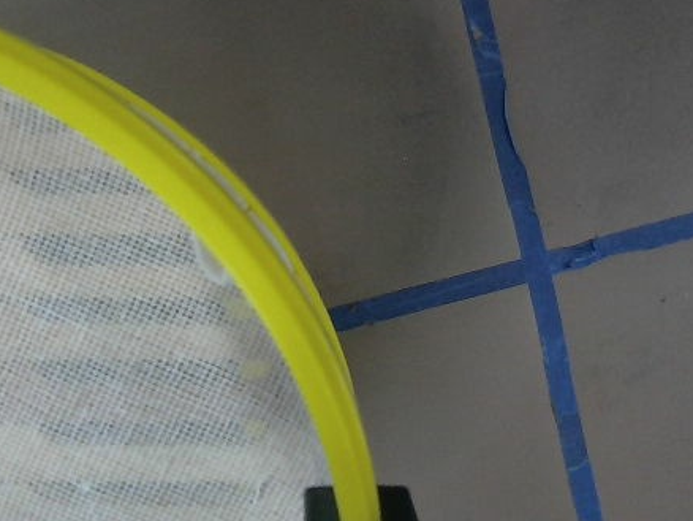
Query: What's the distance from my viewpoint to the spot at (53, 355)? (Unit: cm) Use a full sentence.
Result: The spot at (53, 355) lies at roughly 16.0 cm from the camera.
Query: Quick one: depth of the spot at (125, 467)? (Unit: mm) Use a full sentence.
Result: Along the camera's viewing axis, the spot at (125, 467) is 164 mm out.
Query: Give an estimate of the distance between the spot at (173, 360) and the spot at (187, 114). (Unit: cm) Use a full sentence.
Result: Measured in 3D, the distance from the spot at (173, 360) to the spot at (187, 114) is 14.0 cm.
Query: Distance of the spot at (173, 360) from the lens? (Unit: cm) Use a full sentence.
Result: The distance between the lens and the spot at (173, 360) is 15.9 cm.
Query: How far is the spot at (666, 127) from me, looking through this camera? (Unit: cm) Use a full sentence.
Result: From the viewpoint of this photo, the spot at (666, 127) is 29.1 cm away.
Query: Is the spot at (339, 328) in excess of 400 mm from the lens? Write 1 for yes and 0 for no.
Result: 0
